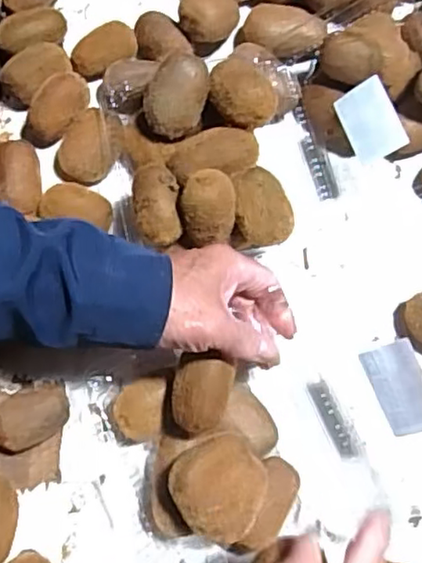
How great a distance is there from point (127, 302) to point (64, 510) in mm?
194

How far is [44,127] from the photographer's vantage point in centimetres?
49.8

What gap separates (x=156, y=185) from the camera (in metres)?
0.45

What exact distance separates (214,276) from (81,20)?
309 millimetres

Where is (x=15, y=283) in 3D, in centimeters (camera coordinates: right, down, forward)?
(-11.0, 0.0, 35.0)

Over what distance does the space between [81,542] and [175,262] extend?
0.23 metres

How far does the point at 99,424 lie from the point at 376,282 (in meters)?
0.26

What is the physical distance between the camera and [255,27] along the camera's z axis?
52.5 cm

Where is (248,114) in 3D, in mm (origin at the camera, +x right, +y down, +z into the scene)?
(27, -124, 453)

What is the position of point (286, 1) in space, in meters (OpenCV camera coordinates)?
(0.068, -0.255, 0.547)

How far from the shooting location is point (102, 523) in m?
0.47

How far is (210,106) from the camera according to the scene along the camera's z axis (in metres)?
0.48

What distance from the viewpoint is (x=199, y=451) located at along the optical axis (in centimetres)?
42.7

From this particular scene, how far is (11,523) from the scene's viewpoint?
1.473 feet

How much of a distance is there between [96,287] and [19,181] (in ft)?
0.55

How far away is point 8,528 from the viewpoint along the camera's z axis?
17.63 inches

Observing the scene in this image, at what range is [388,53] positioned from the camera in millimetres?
482

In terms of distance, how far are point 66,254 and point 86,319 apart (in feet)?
0.14
